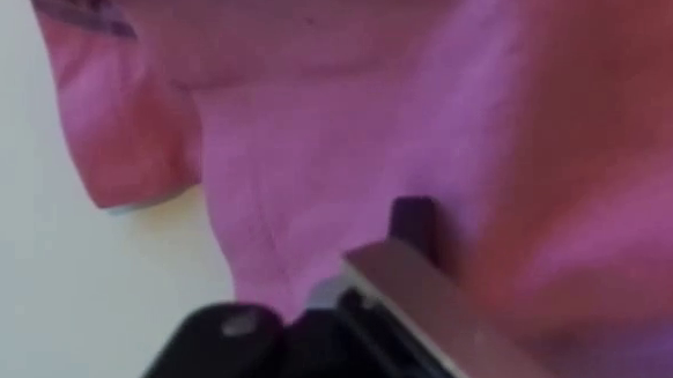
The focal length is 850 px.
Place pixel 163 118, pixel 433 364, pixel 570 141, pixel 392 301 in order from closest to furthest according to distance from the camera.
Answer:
pixel 433 364 < pixel 392 301 < pixel 570 141 < pixel 163 118

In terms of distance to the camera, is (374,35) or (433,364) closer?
(433,364)

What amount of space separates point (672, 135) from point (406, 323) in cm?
6.4

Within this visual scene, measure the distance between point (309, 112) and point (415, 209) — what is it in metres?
0.032

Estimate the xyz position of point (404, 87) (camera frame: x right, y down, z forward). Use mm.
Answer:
(13, -19, 156)

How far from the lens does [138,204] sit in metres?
0.206

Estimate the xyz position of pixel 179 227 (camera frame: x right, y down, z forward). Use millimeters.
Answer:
(-37, 9, 214)

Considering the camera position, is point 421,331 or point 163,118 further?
point 163,118

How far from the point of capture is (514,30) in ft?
0.444

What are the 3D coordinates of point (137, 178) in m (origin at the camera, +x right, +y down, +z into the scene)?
(-0.045, -0.003, 0.202)

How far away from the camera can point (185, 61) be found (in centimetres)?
17.9

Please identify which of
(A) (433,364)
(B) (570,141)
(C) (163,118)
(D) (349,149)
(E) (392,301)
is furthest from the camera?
(C) (163,118)

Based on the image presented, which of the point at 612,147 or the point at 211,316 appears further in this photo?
the point at 612,147

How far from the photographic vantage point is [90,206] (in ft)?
0.717

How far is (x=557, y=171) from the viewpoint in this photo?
0.145 meters

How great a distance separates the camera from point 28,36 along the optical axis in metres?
0.213

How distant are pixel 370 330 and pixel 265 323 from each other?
0.54 inches

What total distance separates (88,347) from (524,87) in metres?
0.140

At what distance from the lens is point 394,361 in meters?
0.106

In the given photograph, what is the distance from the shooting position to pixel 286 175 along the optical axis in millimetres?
175

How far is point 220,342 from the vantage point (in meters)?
0.109

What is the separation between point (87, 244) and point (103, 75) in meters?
0.048

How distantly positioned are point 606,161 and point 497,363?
62 mm
